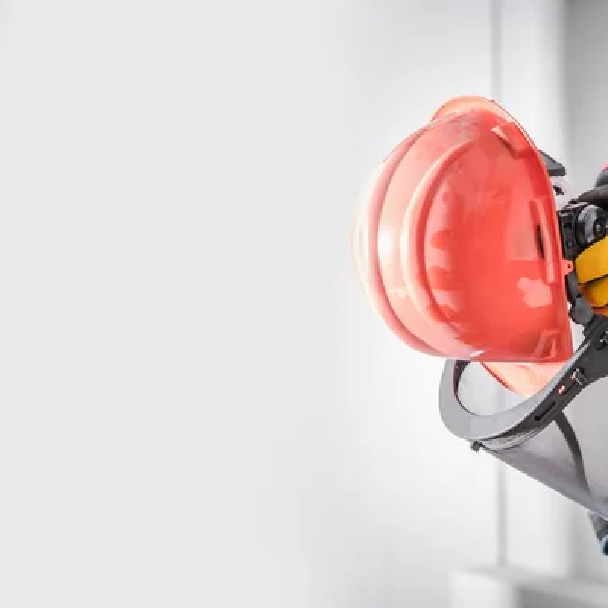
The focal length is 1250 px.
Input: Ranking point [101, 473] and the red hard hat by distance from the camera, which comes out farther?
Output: Of the two, point [101, 473] and the red hard hat, the farther is point [101, 473].
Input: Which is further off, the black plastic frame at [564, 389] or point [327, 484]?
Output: Out of the black plastic frame at [564, 389] and point [327, 484], the one further from the camera is point [327, 484].
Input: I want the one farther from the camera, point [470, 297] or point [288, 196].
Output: Comparing point [288, 196] and point [470, 297], the more distant object is point [288, 196].
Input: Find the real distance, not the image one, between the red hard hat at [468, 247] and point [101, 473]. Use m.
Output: The real-world distance between the red hard hat at [468, 247] and point [101, 473] is approximately 0.66 m.
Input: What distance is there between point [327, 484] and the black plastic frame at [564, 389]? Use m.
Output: The distance of point [327, 484] from the black plastic frame at [564, 389] is about 0.81 m.
